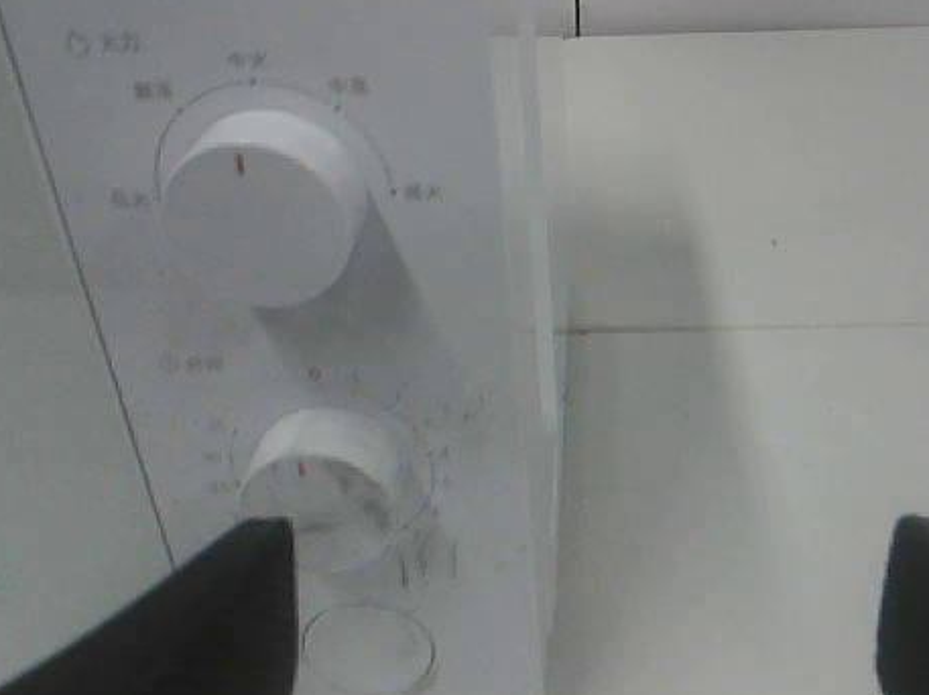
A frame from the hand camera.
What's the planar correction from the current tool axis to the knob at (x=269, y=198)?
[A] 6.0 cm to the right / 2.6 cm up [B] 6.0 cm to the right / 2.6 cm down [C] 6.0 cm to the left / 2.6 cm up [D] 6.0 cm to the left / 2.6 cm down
C
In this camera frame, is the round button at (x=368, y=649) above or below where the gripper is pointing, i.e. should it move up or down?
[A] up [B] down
B
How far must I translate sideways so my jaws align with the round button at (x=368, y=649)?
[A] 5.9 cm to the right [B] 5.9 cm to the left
B
